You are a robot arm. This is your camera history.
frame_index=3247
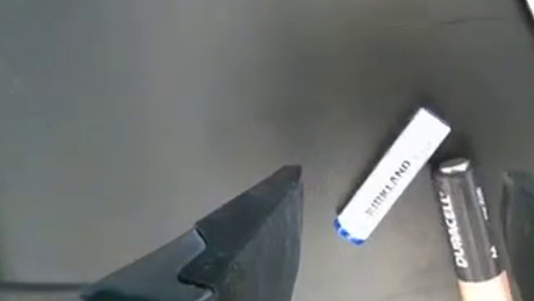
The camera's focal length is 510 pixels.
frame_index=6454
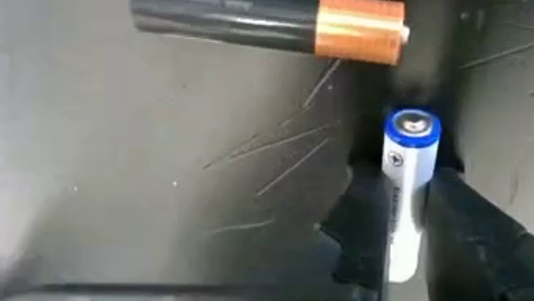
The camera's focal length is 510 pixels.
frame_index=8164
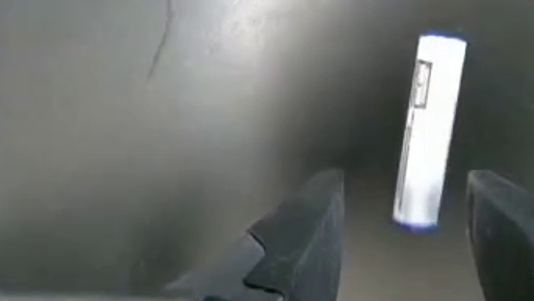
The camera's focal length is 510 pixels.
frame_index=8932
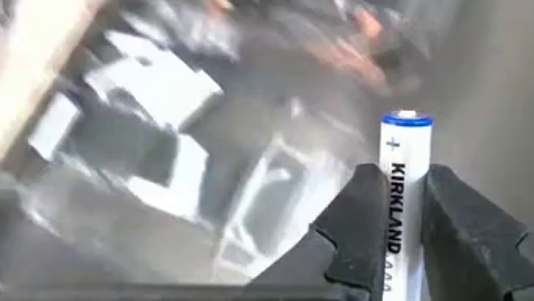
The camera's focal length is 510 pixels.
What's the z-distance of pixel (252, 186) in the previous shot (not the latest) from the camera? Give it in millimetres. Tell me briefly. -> 132 mm from the camera.
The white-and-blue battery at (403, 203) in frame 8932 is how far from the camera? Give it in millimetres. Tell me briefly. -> Estimated at 92 mm.
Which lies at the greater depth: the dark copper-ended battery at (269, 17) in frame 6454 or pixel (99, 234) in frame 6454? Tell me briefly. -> Pixel (99, 234) in frame 6454, by depth.
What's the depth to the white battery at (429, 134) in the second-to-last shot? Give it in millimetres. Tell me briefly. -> Roughly 119 mm from the viewpoint.
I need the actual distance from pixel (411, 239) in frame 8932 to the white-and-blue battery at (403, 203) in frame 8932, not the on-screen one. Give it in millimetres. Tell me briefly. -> Roughly 7 mm in a straight line.
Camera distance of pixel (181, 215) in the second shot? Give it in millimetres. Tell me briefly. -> Around 129 mm.
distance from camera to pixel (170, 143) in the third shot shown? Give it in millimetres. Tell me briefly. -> 134 mm.
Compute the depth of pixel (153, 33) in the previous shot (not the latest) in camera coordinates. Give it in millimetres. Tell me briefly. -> Depth: 129 mm.
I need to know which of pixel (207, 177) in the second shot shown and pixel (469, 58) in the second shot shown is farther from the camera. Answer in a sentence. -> Pixel (207, 177) in the second shot shown is the farther one.
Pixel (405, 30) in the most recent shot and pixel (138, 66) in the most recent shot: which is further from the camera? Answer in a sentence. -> Pixel (138, 66) in the most recent shot is farther.
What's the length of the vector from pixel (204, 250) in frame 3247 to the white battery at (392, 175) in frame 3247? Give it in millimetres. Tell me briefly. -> Around 84 mm.
